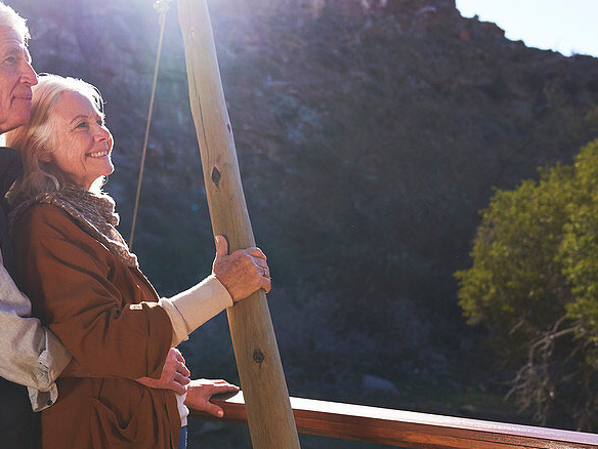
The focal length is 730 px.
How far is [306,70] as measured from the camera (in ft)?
72.9

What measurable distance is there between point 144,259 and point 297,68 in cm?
1004

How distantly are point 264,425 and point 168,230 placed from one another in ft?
46.4

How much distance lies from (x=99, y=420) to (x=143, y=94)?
17.3m

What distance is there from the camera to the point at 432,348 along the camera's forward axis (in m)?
13.8

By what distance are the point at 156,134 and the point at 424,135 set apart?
8.36 metres

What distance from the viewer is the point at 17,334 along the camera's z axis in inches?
40.4

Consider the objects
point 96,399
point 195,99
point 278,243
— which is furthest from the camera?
point 278,243

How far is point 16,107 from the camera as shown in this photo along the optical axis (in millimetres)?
1228

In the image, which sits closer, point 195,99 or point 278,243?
point 195,99

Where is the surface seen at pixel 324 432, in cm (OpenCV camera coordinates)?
(5, 45, 159)

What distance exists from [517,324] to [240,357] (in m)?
10.2

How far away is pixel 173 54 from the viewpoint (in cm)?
1943

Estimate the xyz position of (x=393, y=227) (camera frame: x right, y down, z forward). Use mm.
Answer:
(2235, 69, 18084)

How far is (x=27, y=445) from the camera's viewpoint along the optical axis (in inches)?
43.4

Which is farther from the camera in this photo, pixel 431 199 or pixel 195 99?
pixel 431 199

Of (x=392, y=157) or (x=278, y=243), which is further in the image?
(x=392, y=157)

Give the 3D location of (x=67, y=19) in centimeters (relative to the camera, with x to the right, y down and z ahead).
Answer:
(-590, -521, 1814)

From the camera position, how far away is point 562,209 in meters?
11.9

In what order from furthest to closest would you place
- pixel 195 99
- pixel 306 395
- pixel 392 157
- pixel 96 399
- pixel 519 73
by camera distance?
1. pixel 519 73
2. pixel 392 157
3. pixel 306 395
4. pixel 195 99
5. pixel 96 399

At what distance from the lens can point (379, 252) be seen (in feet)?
54.0

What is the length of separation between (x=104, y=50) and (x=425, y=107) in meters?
10.0

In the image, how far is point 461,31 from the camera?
27.5m
